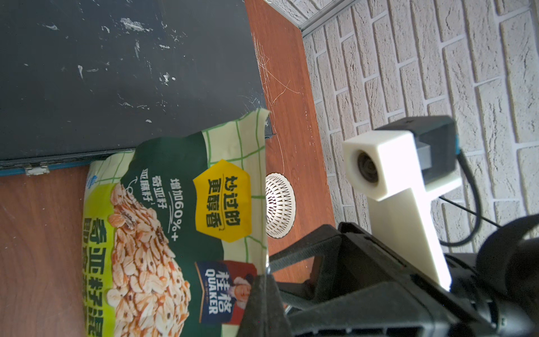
**How much left-right adjustment before the fingers are lined up with the white lattice bowl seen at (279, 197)? Use inches.**
right by 1.2 inches

**How far to go forward till I'm level with the white lattice bowl? Use inches.**
10.6 inches

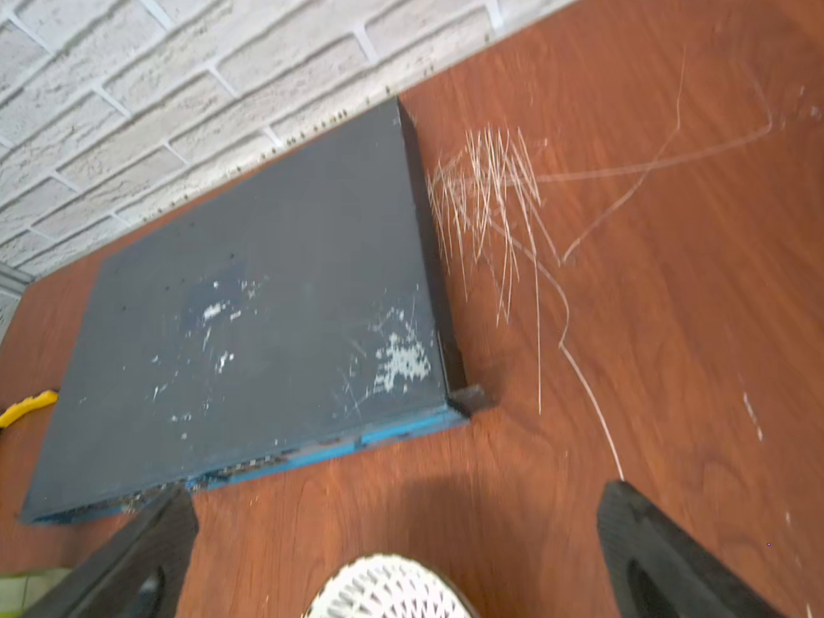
**How much left-right adjustment before the fingers are lined up with the white lattice bowl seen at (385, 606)? Use inches.**
left by 0.5 inches

**How far to go forward till I'm level with the white lattice bowl? Use inches.**
2.8 inches

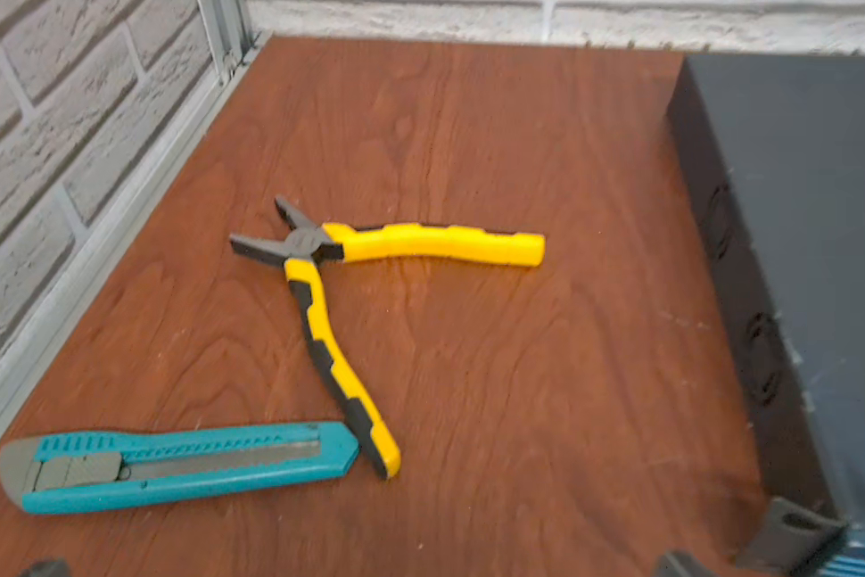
**How much left-right adjustment before the fingers are lined up with the teal cutter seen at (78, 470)? Use inches.**
left by 4.9 inches

**How far to go forward till I'm level with the teal cutter? Use inches.**
5.0 inches

